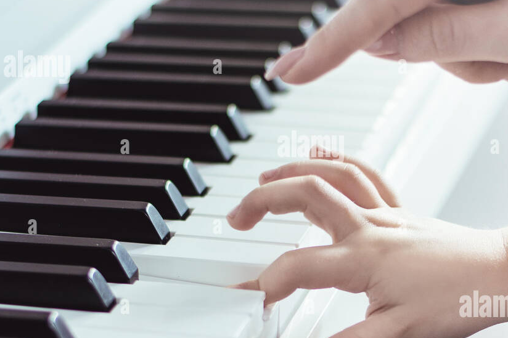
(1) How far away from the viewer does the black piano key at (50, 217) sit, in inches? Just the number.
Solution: 17.7
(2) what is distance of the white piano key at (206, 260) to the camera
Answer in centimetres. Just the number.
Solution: 43.8
